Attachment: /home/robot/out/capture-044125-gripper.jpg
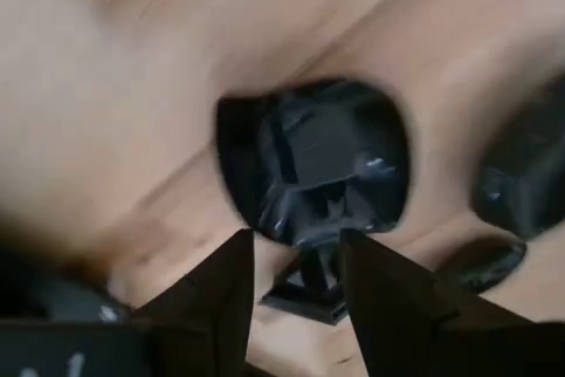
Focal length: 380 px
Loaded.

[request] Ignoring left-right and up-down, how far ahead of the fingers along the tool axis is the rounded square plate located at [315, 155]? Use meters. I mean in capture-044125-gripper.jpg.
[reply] The remaining forward travel before the fingers are even with the rounded square plate located at [315, 155] is 0.060 m.
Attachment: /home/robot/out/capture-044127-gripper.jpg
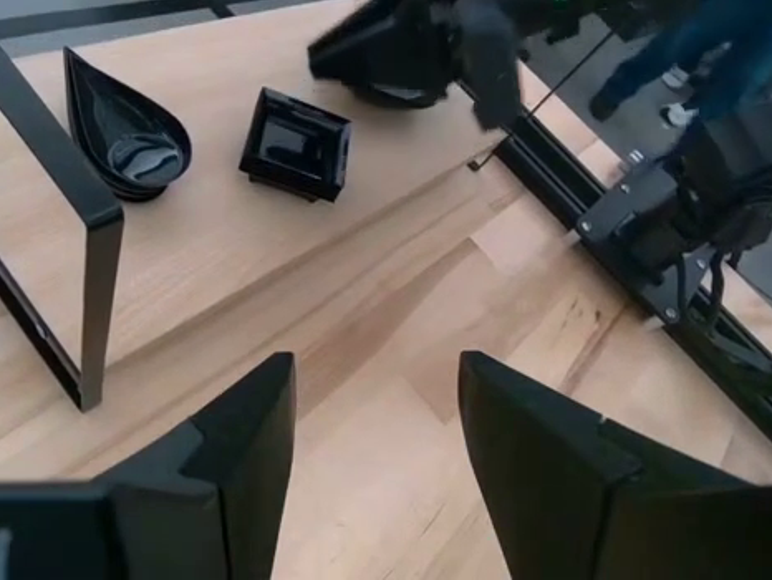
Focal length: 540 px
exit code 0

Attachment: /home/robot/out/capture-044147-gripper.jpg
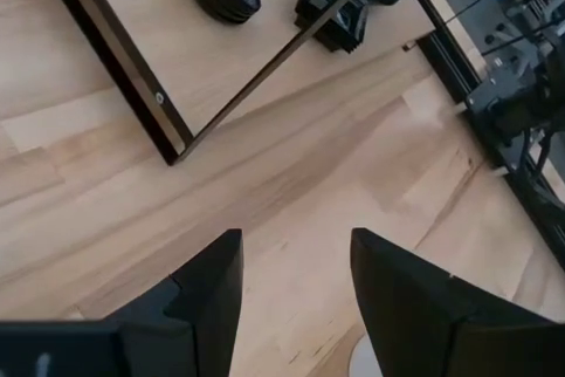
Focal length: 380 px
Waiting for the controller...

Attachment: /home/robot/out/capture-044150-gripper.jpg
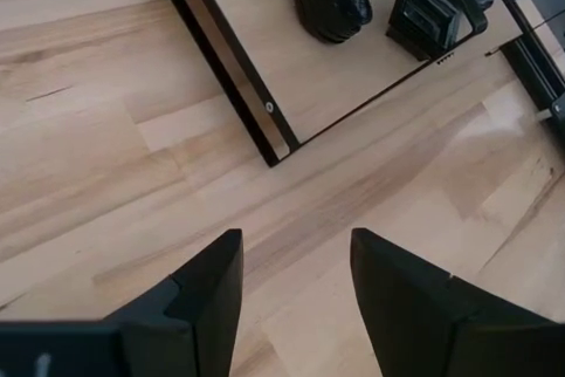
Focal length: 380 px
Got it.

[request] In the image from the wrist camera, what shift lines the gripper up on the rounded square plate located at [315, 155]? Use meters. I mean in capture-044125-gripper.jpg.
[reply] Aligning the claw with the rounded square plate located at [315, 155] in the gripper's frame takes 0.011 m to the right and 0.011 m up.
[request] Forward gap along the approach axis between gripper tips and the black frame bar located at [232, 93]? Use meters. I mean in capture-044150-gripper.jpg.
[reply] Measured along the approach axis, the fingertips are short of the black frame bar located at [232, 93] by 0.215 m.
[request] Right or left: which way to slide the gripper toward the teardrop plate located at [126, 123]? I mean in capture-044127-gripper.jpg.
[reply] The side of the gripper that the teardrop plate located at [126, 123] is on is the left.
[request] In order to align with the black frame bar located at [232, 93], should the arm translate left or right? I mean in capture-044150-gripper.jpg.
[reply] To line up with the black frame bar located at [232, 93], the gripper must shift left.
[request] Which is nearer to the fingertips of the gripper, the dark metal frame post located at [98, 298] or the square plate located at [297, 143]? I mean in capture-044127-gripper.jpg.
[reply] Looking at the dark metal frame post located at [98, 298] and the square plate located at [297, 143], the one closer to the robot's fingers is the dark metal frame post.
